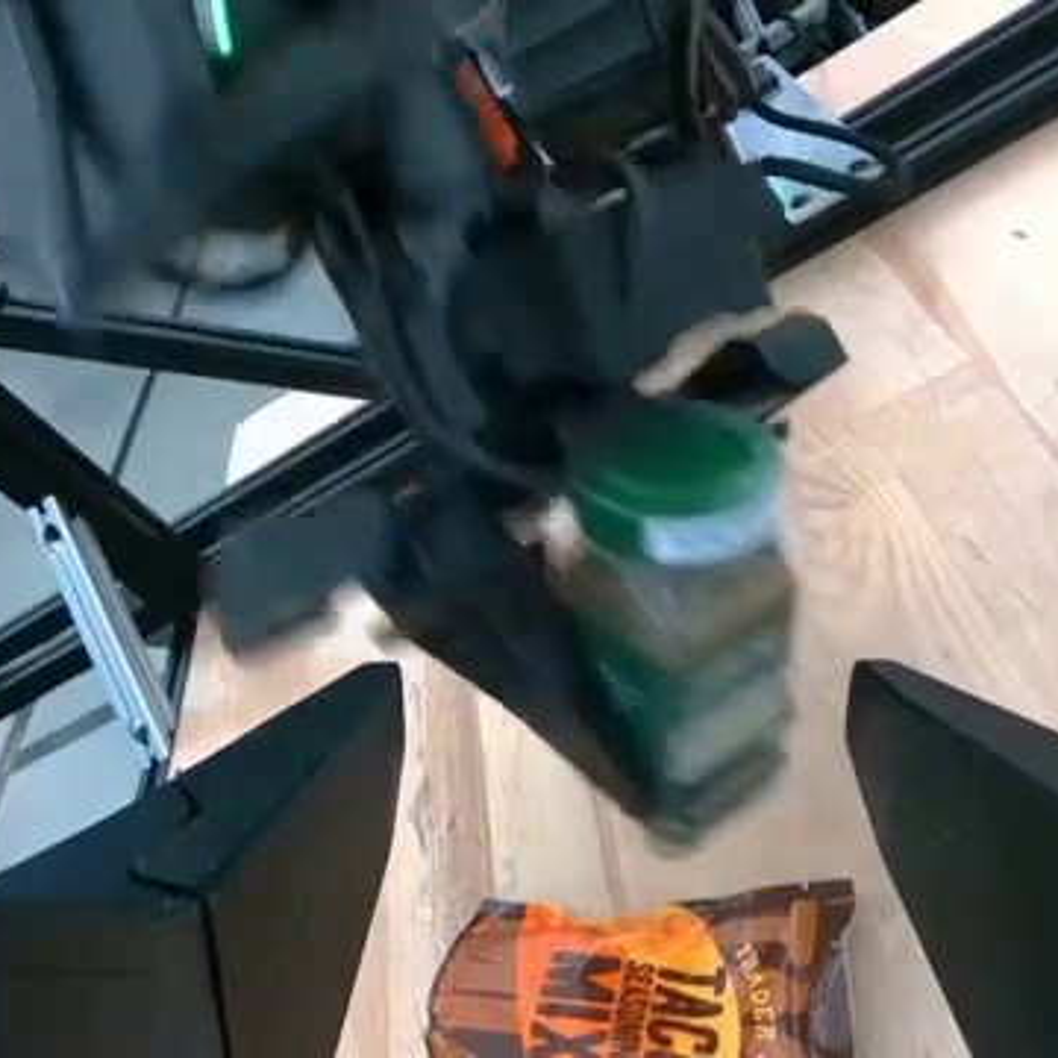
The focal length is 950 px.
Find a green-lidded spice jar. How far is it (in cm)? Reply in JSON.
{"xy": [680, 583], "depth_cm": 19.5}
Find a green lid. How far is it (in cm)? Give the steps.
Pixel: (680, 474)
Opposite edges: (571, 483), (780, 483)
Span in pixels = 780 - 571 = 209 px
Real span ≈ 4.3 cm
Distance = focal length · real span / span in pixels = 950 · 4.3 / 209 = 19.5 cm
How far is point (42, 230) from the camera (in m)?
0.178
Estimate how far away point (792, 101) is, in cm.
52.2
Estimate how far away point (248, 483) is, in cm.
58.5
